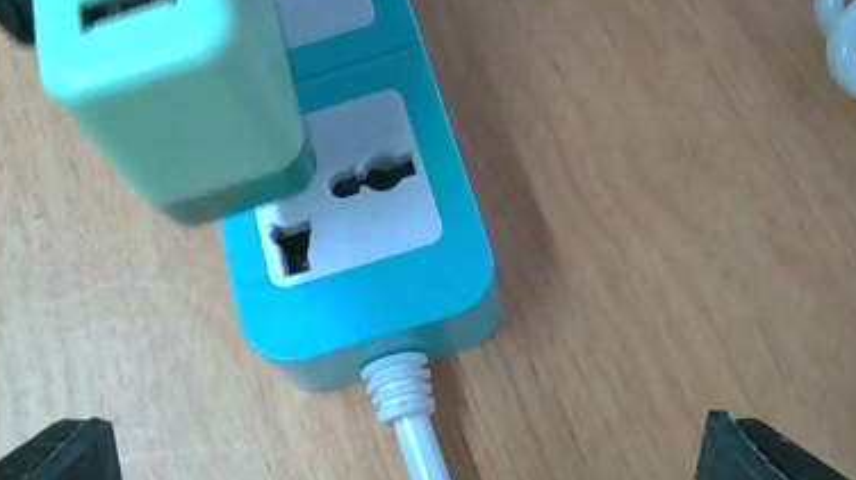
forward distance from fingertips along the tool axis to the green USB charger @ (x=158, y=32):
3 cm
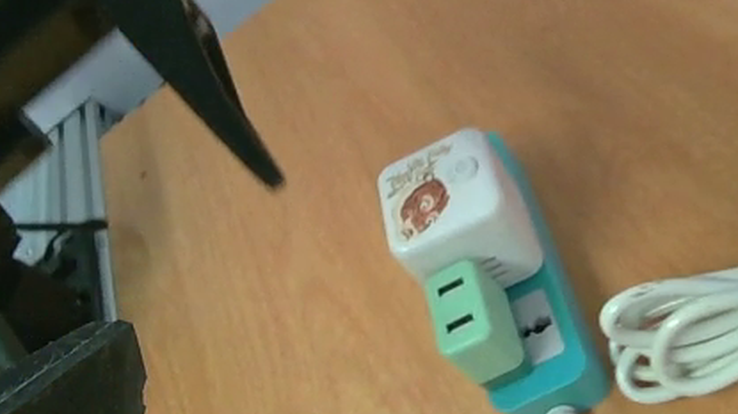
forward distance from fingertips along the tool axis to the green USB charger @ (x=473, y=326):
15 cm
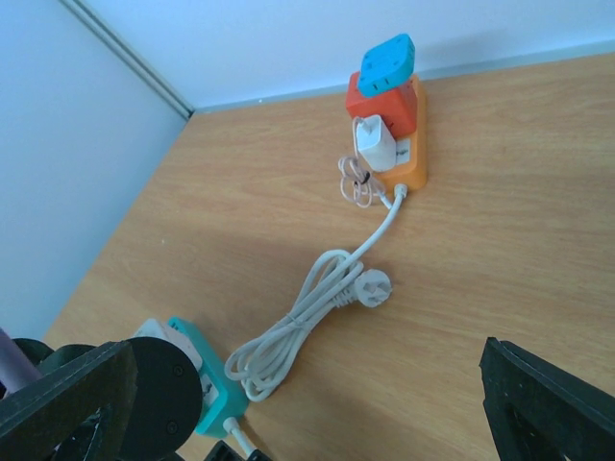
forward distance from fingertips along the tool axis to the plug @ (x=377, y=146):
30 cm
